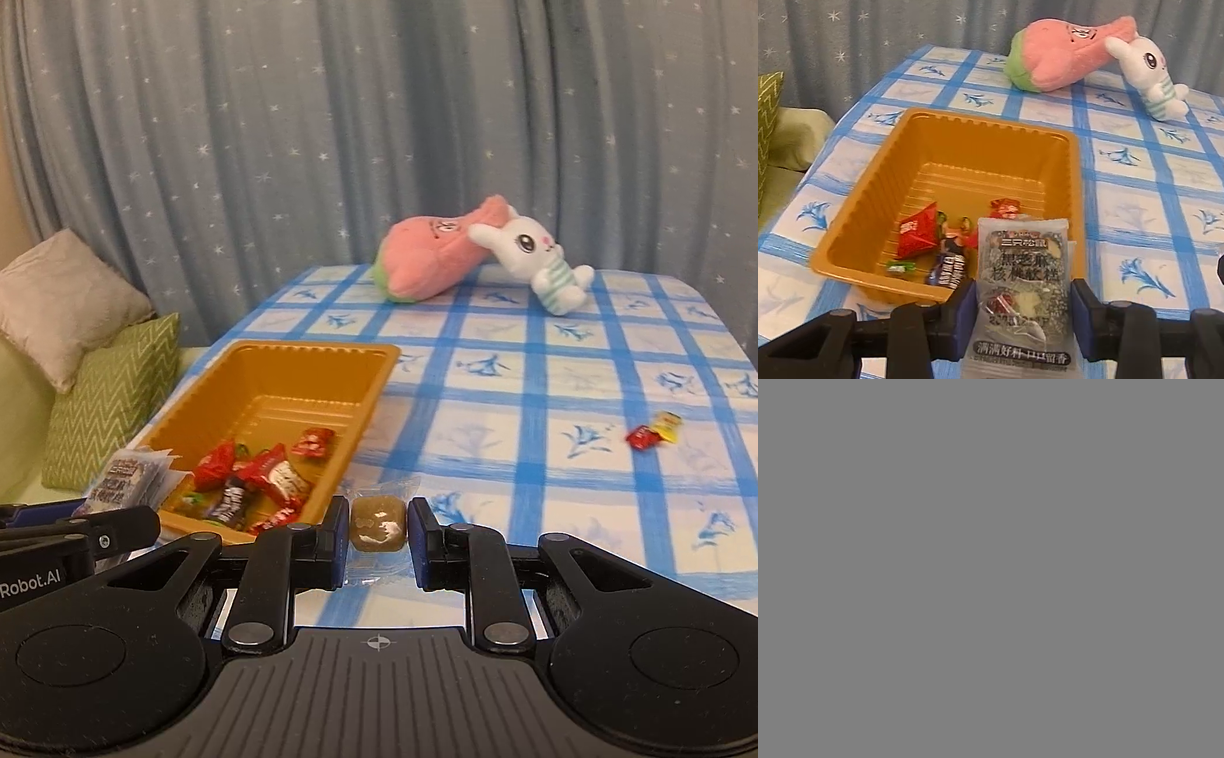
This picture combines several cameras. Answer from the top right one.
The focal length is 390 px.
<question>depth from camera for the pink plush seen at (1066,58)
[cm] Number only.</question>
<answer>63.2</answer>
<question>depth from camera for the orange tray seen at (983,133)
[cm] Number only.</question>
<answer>47.8</answer>
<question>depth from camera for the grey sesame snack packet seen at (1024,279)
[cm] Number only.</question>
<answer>14.9</answer>
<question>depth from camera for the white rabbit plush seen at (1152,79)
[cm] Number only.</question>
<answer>61.4</answer>
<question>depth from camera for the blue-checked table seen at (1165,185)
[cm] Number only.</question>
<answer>50.8</answer>
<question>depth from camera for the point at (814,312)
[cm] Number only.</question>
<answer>31.1</answer>
